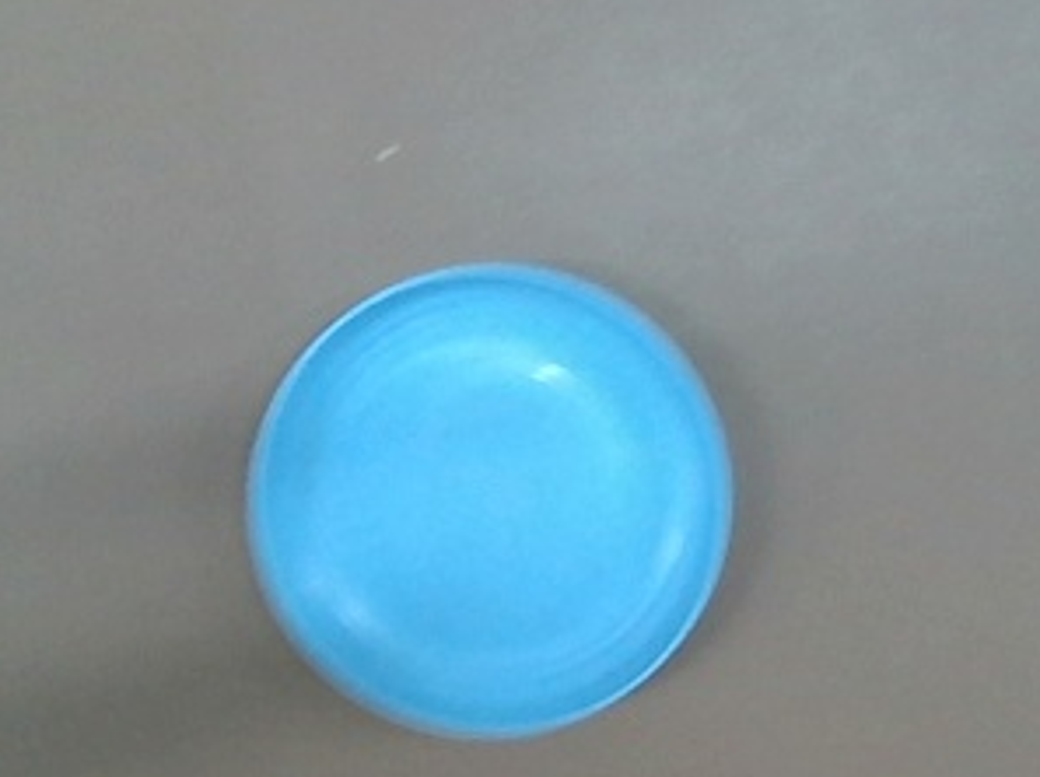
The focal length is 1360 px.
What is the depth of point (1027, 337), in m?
0.573
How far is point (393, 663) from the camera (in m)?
0.578
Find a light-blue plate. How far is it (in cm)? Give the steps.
Position in the image: (491, 453)
Edges: (250, 502), (730, 502)
Size in the image = 730 - 250 = 480 px
Real size ~ 19.7 cm
Depth = focal length * real size / size in the image = 1360 * 19.7 / 480 = 55.8 cm
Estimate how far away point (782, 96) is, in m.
0.560
